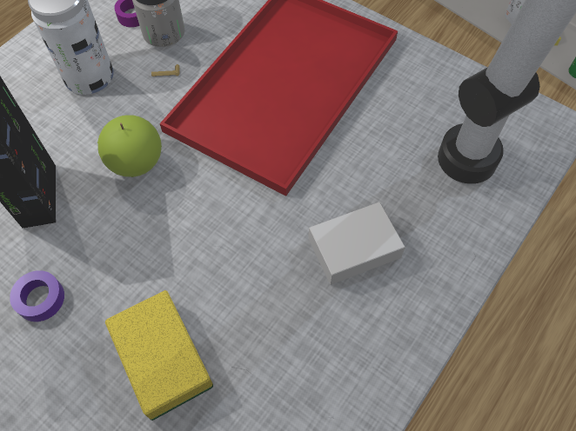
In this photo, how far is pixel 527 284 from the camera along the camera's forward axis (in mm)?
1389

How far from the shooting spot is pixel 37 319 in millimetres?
670

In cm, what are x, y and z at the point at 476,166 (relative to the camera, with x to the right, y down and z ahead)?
(22.8, -5.9, 73.2)

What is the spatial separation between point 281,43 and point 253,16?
72mm

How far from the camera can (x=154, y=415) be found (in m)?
0.613

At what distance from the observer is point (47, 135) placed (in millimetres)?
800

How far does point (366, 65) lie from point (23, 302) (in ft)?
1.785

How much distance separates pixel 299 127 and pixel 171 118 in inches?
6.73

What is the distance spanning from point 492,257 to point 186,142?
40.7 cm

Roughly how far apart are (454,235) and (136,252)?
382mm

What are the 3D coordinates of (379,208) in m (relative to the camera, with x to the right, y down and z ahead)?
(0.108, -0.008, 0.710)

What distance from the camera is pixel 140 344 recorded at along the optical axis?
0.629 m

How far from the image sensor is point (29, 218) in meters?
0.716

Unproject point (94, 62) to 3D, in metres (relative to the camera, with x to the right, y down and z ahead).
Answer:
(-0.255, -0.201, 0.788)

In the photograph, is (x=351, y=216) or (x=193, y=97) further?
(x=193, y=97)

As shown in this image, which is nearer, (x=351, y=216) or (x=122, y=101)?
(x=351, y=216)

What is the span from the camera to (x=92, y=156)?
78.4 centimetres

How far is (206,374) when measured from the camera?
0.613 metres

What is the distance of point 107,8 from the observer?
36.04 inches

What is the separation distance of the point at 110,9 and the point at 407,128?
0.488 meters
